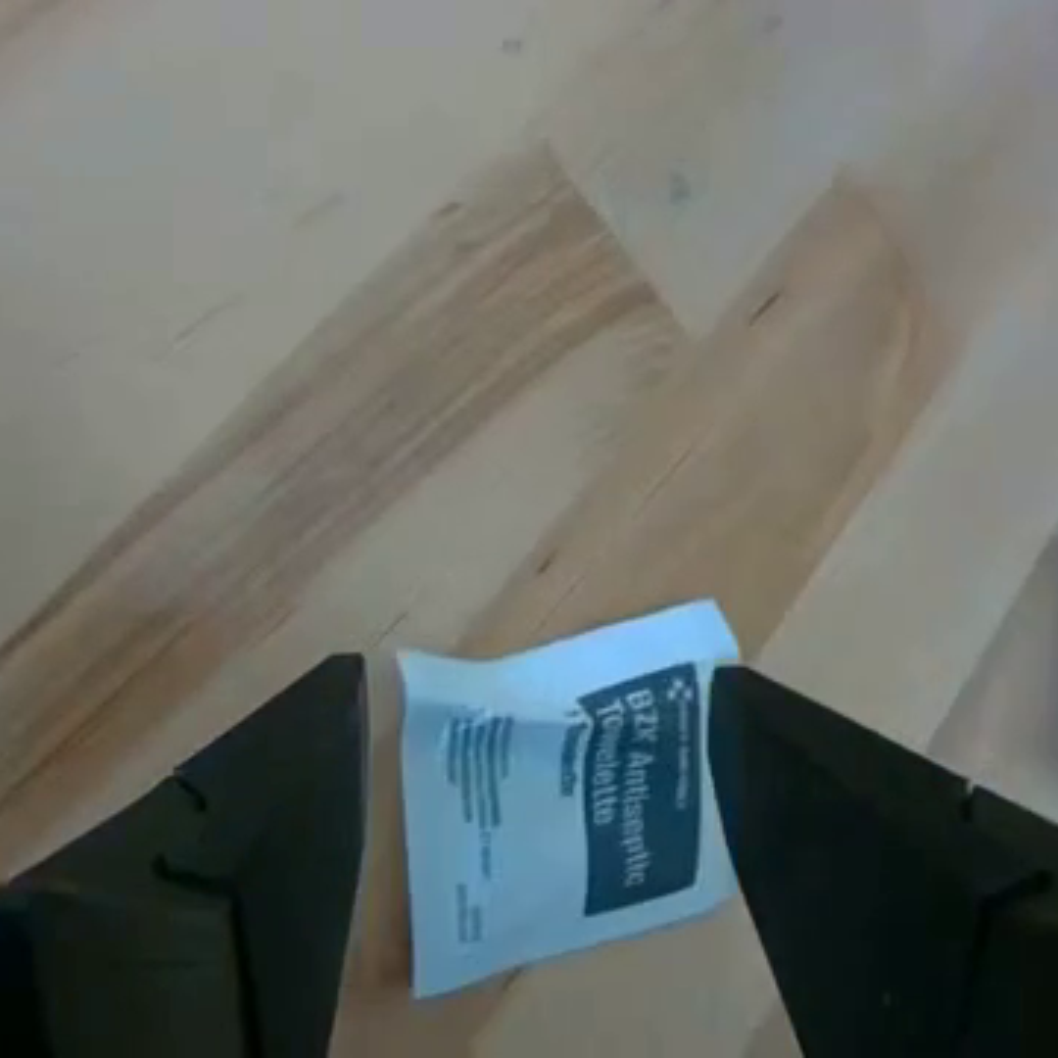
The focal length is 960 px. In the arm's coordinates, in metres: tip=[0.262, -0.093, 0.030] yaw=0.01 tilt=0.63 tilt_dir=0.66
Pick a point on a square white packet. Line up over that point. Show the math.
Square white packet: at (565, 792)
Spot straight below the gripper: (443, 679)
Gap right in the picture: about 0.019 m
Gap up in the picture: about -0.018 m
Picture right, in the arm's axes = (cos(yaw), sin(yaw)) = (cos(0.01), sin(0.01)) = (1.000, 0.010)
Picture up, in the arm's axes = (-sin(yaw), cos(yaw)) = (-0.010, 1.000)
Move = gap right * picture right + gap up * picture up = 0.019 * (1.000, 0.010) + (-0.018) * (-0.010, 1.000) = (0.019, -0.018) m
New position = tip + move = (0.262, -0.093) + (0.019, -0.018) = (0.281, -0.111) m
Length of the move = sqrt(0.019^2 + (-0.018)^2) = 0.026 m
Lined up before the move (within 0.02 m)? 0.026 >= 0.02, so no
